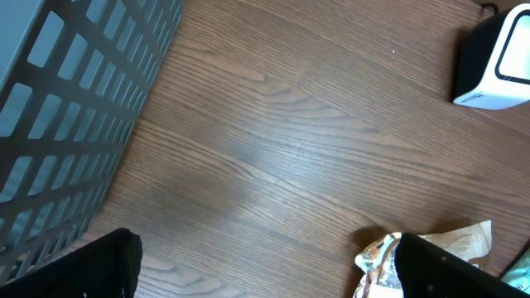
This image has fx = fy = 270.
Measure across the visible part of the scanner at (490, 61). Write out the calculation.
Real size ≈ 13.1 cm
Endpoints: (490, 17), (490, 109)
Size in the image = 109 − 17 = 92 px
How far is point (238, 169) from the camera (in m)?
0.368
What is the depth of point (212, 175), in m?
0.363
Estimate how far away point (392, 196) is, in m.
0.397
